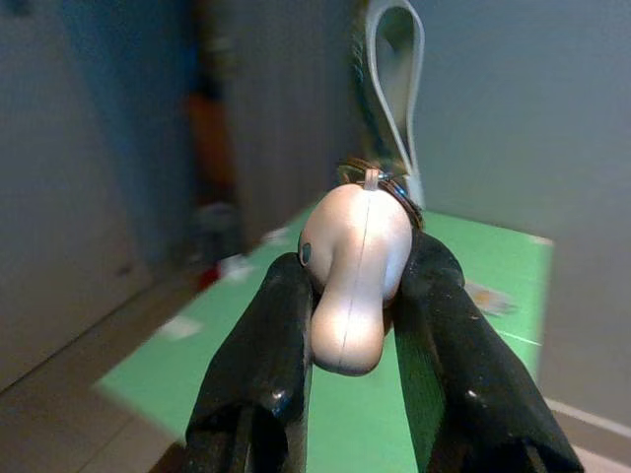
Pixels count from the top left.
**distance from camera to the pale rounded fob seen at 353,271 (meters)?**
0.076 m

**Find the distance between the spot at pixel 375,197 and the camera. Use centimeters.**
8.3 cm

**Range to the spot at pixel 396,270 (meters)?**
0.078 m

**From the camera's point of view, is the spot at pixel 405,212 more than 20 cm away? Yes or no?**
no

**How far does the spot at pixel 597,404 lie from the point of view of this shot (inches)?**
32.8 in

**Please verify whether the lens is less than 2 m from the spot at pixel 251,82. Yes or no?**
yes

